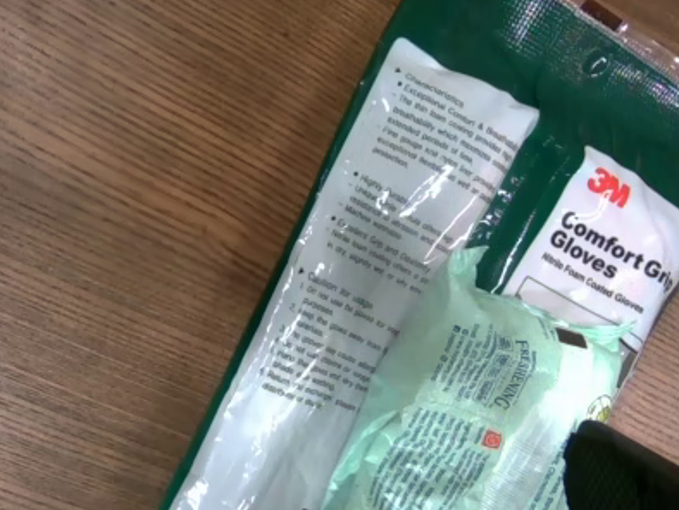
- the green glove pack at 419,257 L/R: right
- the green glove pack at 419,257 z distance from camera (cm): 18.2
